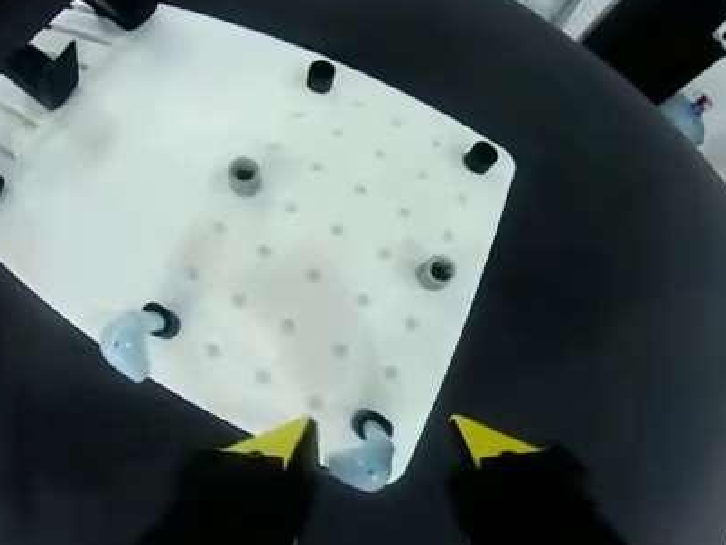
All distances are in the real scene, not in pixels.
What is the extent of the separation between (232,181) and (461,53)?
0.155m

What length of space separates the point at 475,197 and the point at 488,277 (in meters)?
0.036

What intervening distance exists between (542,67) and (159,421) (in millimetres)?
288

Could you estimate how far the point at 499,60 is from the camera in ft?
0.660

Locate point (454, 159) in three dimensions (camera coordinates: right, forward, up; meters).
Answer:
(0.041, 0.165, 0.052)

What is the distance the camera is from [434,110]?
6.73 inches

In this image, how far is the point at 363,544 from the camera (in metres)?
0.118

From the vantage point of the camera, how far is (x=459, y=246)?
0.155 metres

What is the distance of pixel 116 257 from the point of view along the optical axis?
12.4 centimetres

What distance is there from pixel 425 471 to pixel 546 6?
1815 millimetres

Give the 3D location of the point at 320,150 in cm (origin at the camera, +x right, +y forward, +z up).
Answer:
(-1.8, 15.3, 5.0)

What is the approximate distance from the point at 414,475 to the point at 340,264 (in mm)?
85

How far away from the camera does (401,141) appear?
0.162 m

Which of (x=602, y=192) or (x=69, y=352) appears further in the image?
(x=602, y=192)

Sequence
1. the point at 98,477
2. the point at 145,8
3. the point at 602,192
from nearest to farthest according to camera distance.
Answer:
the point at 98,477
the point at 145,8
the point at 602,192

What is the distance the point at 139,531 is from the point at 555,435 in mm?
180

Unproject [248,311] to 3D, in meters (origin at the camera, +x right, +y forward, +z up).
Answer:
(-0.041, 0.131, -0.013)

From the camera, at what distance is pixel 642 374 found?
165mm

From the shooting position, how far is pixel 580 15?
34.12 inches

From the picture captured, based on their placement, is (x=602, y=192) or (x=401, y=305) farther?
(x=602, y=192)

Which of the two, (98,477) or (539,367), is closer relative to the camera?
(98,477)

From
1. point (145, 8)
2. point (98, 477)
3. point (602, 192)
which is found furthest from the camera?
point (602, 192)

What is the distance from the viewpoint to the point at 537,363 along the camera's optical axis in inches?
5.98
